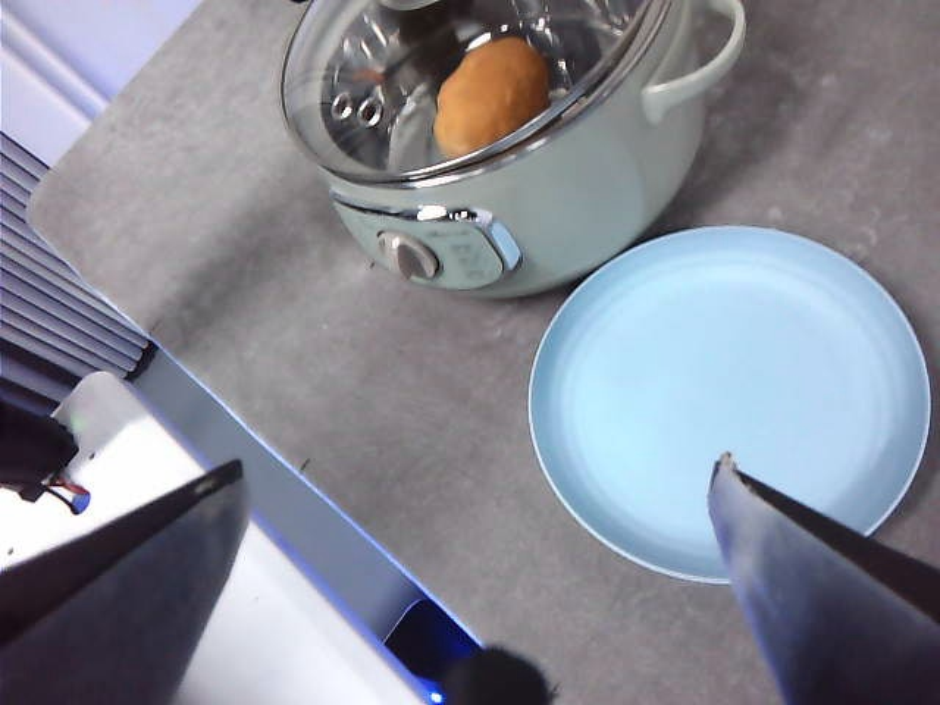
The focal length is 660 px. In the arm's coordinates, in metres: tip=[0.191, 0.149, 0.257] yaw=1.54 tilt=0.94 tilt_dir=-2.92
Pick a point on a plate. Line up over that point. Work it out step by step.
Plate: pixel (730, 389)
Where the gripper would land: (631, 639)
Offset right in the picture ~ 0.069 m
Offset up in the picture ~ 0.125 m
Picture right, in the arm's axes = (cos(yaw), sin(yaw)) = (cos(1.54), sin(1.54)) = (0.031, 1.000)
Picture up, in the arm's axes = (-sin(yaw), cos(yaw)) = (-1.000, 0.031)
Move = offset right * picture right + offset up * picture up = 0.069 * (0.031, 1.000) + 0.125 * (-1.000, 0.031) = (-0.123, 0.073) m
New position = tip + move = (0.191, 0.149) + (-0.123, 0.073) = (0.068, 0.222) m
Length of the move = sqrt((-0.123)**2 + 0.073**2) = 0.143 m
Lined up already (within 0.02 m)? 0.143 >= 0.02, so no
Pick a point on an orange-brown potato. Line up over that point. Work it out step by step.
Orange-brown potato: pixel (489, 91)
Where the gripper would land: (631, 639)
Offset right in the picture ~ -0.039 m
Offset up in the picture ~ 0.286 m
Picture right, in the arm's axes = (cos(yaw), sin(yaw)) = (cos(1.54), sin(1.54)) = (0.031, 1.000)
Picture up, in the arm's axes = (-sin(yaw), cos(yaw)) = (-1.000, 0.031)
Move = offset right * picture right + offset up * picture up = -0.039 * (0.031, 1.000) + 0.286 * (-1.000, 0.031) = (-0.287, -0.030) m
New position = tip + move = (0.191, 0.149) + (-0.287, -0.030) = (-0.096, 0.119) m
Length of the move = sqrt((-0.287)**2 + (-0.030)**2) = 0.289 m
Lined up already (within 0.02 m)? 0.289 >= 0.02, so no
